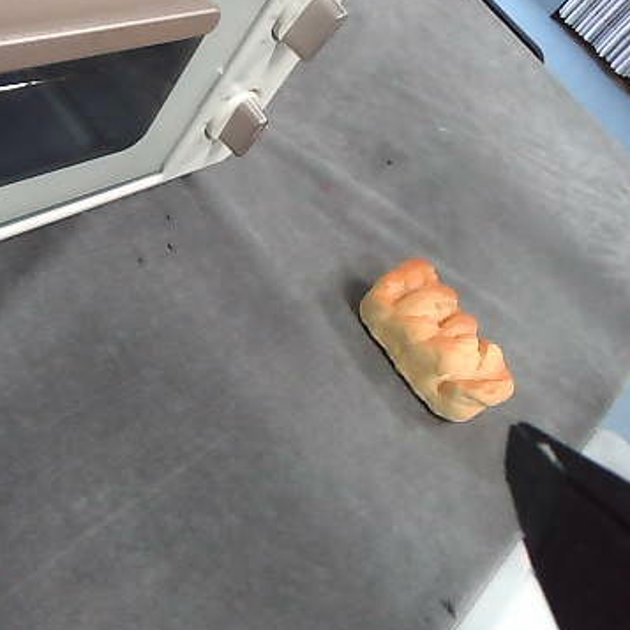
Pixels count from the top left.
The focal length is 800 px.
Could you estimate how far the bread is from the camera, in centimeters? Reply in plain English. Estimated at 48.4 centimeters.
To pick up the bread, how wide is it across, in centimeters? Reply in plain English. Roughly 5.8 centimeters.
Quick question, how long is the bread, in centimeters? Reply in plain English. Looks like 10.1 centimeters.
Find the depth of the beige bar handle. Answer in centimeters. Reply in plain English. I'd estimate 22.5 centimeters.
